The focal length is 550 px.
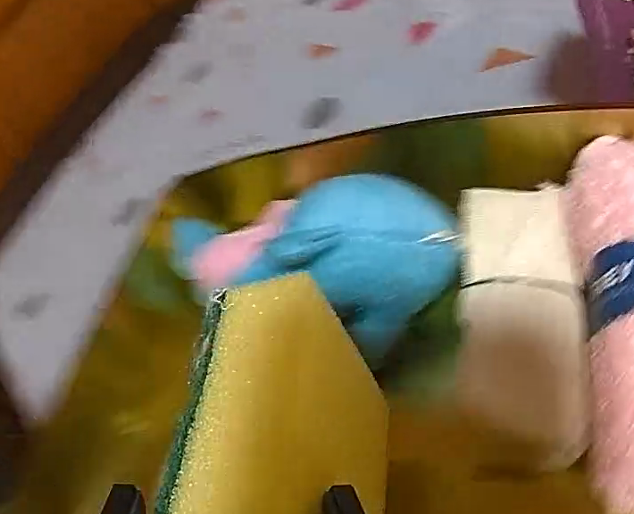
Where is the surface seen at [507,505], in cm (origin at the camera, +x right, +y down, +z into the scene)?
(6.7, 7.9, 16.2)

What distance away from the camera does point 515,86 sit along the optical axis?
0.280 m

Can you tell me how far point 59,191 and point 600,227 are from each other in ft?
1.749

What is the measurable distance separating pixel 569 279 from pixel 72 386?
0.226 m

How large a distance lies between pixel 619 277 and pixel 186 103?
42.7cm

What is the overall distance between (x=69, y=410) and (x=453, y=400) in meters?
0.180

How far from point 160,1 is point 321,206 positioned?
0.912 metres

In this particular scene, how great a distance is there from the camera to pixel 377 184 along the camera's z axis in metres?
0.193

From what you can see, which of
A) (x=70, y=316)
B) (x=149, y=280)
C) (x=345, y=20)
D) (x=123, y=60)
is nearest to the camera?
(x=149, y=280)

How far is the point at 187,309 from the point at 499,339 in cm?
18.8

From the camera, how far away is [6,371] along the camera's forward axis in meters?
0.397

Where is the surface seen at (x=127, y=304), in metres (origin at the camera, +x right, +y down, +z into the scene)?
(-0.099, 0.024, 0.274)

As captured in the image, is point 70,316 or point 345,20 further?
point 345,20

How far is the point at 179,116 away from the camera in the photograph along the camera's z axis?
0.480 meters

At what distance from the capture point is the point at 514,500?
0.533 feet

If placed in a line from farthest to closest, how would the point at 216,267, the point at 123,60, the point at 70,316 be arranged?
the point at 123,60, the point at 70,316, the point at 216,267

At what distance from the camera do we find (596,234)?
0.558 feet

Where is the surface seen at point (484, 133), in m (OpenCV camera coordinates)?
(0.068, -0.051, 0.210)

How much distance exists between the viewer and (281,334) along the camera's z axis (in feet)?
0.416

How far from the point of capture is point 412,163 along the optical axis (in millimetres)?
235

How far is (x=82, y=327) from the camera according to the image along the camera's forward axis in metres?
0.361

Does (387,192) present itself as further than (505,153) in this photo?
No
